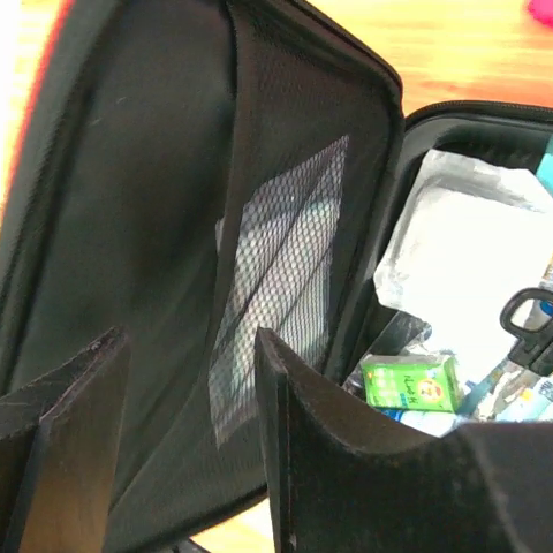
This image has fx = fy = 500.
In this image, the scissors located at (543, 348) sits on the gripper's right.
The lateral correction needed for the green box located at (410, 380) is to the right.
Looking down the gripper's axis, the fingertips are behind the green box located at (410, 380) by 76 mm.
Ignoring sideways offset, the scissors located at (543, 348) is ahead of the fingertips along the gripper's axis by 71 mm.
